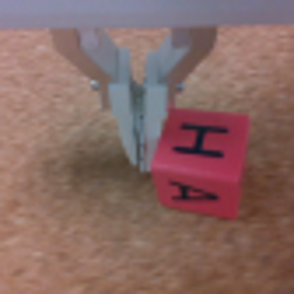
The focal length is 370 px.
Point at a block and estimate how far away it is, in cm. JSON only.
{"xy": [197, 166], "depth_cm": 14.3}
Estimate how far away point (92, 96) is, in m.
0.233
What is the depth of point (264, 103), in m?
0.206
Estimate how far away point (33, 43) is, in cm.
27.9
